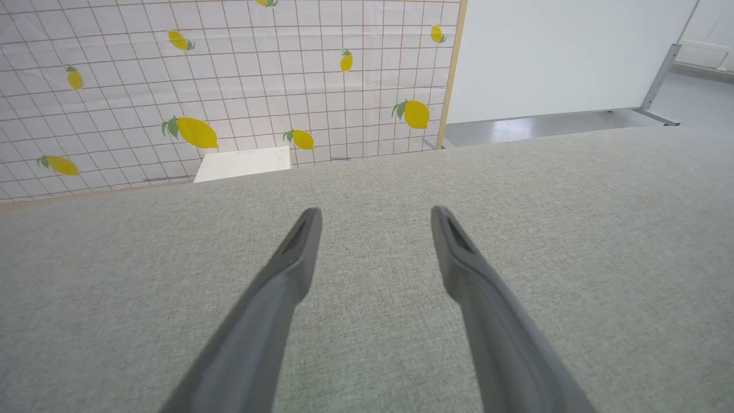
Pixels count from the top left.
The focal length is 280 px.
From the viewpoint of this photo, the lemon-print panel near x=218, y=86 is 25.0 in away.
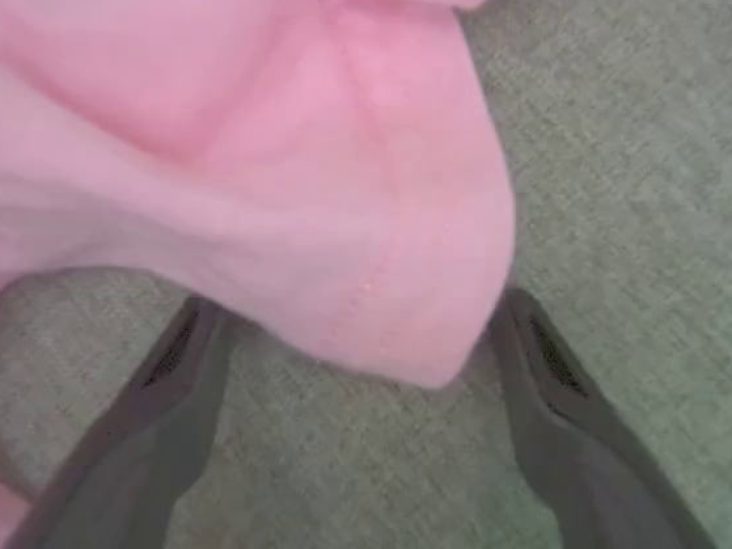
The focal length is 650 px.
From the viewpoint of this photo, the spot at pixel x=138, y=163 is 3.2 in away.
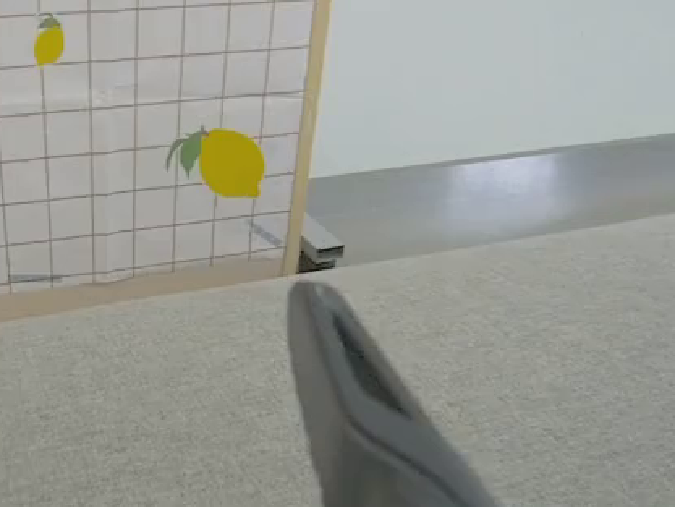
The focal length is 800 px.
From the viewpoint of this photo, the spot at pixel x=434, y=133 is 48.7 in away.
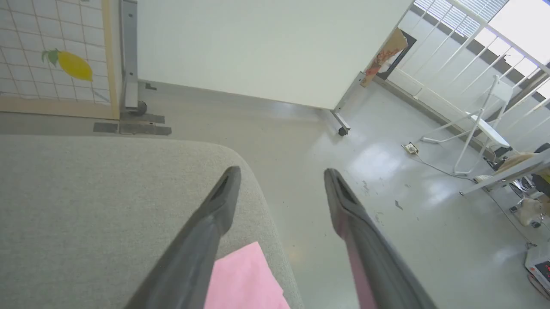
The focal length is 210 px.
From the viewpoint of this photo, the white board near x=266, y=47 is 36.1 in away.
